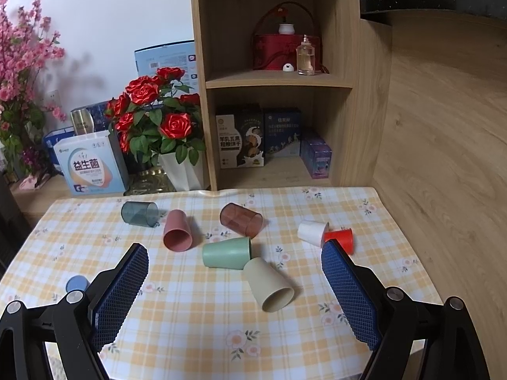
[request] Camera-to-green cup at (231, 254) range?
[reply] The green cup at (231, 254) sits about 47.5 centimetres away.
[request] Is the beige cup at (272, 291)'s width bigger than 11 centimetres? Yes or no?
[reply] no
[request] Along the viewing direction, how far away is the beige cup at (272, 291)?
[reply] 38.0 centimetres, roughly.
